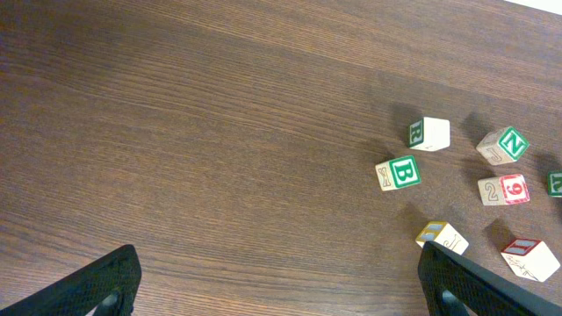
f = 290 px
How much left-right adjustment before the fingers are lined up with the pale block seen at (x=528, y=254) (inches)? 10.2 in right
What is the projected distance from the fingertips to the pale block seen at (x=528, y=254) along the approach direction (inches)? 5.9 in
